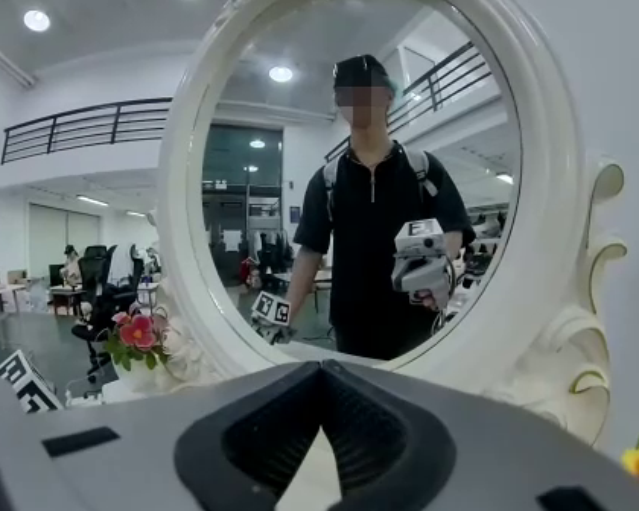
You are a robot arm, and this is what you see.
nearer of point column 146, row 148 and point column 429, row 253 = point column 429, row 253
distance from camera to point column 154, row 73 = 295 cm
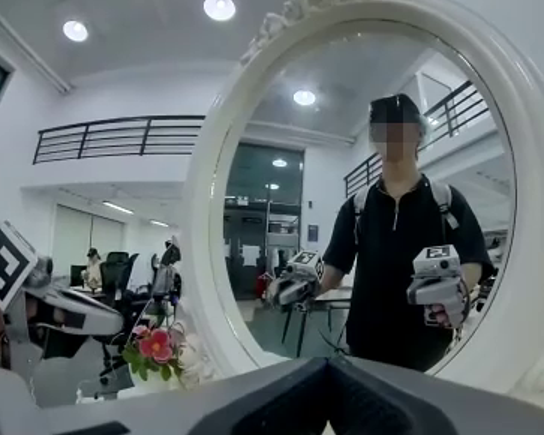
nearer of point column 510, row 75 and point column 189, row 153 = point column 510, row 75
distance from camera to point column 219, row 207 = 45 cm
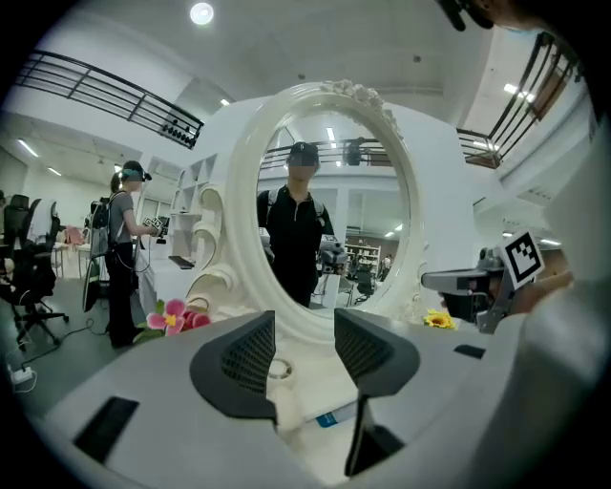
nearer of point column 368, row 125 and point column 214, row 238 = point column 214, row 238
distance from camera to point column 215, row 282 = 19 cm
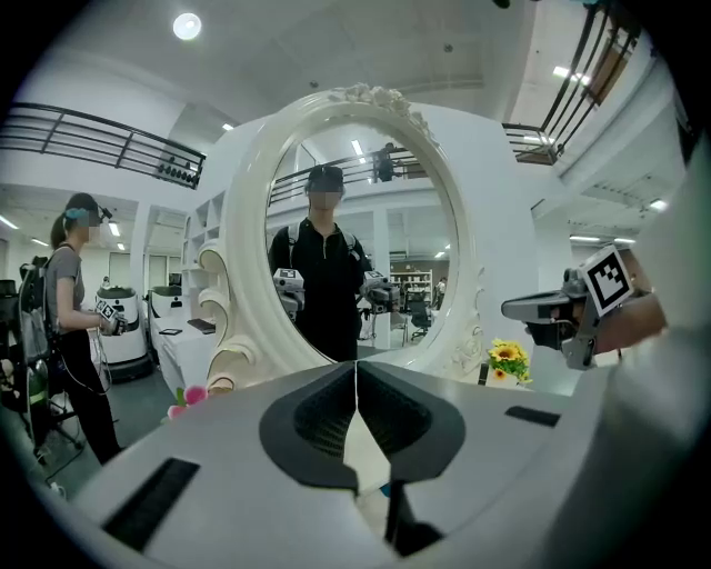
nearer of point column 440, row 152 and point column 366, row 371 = point column 366, row 371
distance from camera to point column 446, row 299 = 41 cm
